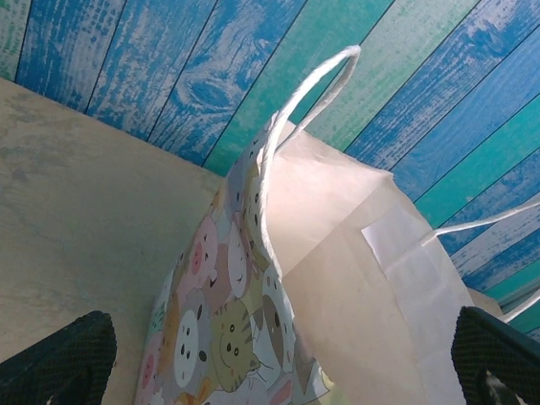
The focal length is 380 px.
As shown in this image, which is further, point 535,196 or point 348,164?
point 535,196

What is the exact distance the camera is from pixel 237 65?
0.523 metres

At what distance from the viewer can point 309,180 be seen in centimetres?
30.9

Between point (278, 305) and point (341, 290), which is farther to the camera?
point (341, 290)

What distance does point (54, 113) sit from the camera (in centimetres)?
51.0

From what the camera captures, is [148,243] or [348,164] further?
[148,243]

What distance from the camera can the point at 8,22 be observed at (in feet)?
1.555

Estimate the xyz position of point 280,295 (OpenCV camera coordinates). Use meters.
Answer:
(0.005, 0.042, 0.169)

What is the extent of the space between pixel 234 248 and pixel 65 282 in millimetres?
241

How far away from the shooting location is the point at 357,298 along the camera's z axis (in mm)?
316

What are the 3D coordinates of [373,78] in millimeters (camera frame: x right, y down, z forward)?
(152, -182, 540)

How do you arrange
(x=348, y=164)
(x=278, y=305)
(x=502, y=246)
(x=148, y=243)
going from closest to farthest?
1. (x=278, y=305)
2. (x=348, y=164)
3. (x=148, y=243)
4. (x=502, y=246)

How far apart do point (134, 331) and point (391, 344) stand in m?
0.253

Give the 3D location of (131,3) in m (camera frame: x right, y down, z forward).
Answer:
(-0.172, -0.248, 0.464)

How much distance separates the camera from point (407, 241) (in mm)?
284

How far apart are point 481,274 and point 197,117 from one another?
73.5 centimetres

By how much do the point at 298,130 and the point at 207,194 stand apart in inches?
13.12

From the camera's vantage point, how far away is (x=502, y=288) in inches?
35.42

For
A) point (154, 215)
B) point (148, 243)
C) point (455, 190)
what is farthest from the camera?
point (455, 190)

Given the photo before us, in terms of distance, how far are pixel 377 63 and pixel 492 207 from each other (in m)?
0.402

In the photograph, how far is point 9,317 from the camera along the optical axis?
332 mm

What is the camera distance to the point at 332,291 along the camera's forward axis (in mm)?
340

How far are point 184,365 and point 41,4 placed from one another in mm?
467
